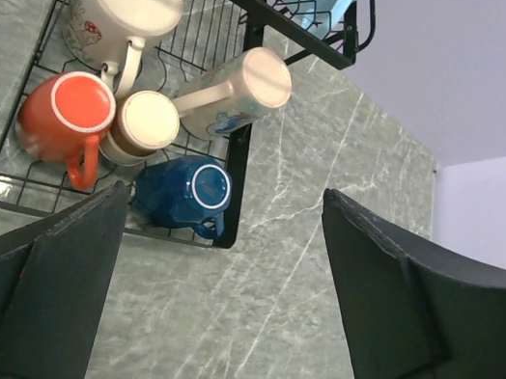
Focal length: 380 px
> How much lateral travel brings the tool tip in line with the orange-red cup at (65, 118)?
0.148 m left.
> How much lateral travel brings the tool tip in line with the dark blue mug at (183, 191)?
0.051 m left.
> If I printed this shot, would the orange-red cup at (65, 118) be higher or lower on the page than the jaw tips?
Higher.
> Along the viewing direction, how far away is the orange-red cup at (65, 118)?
0.329 m.
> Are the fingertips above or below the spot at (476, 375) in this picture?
Above.
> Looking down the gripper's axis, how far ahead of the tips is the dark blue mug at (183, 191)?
0.128 m.
